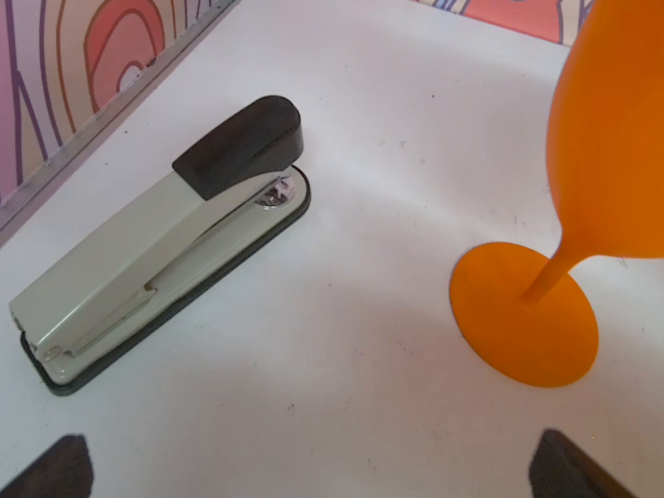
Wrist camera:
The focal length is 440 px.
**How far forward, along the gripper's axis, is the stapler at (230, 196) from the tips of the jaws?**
The stapler is 12 cm ahead.

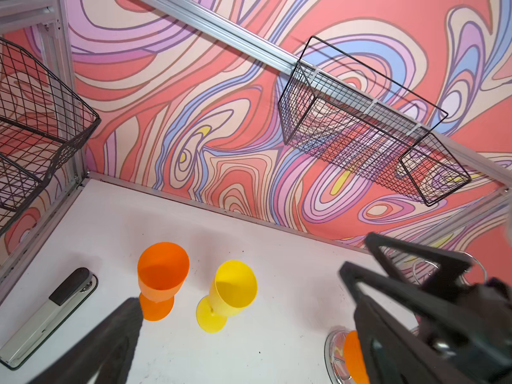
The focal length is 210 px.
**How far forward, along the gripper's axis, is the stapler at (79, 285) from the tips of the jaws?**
The stapler is 22 cm ahead.

